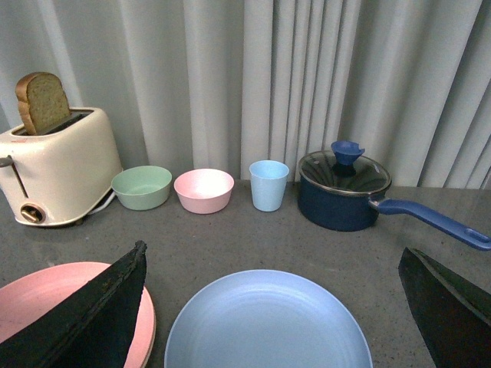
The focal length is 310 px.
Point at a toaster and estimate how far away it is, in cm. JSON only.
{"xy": [58, 172], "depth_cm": 48.9}
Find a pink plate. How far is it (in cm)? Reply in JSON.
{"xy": [33, 294], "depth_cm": 39.4}
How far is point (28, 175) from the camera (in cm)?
47.1
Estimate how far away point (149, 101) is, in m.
0.61
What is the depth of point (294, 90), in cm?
57.8
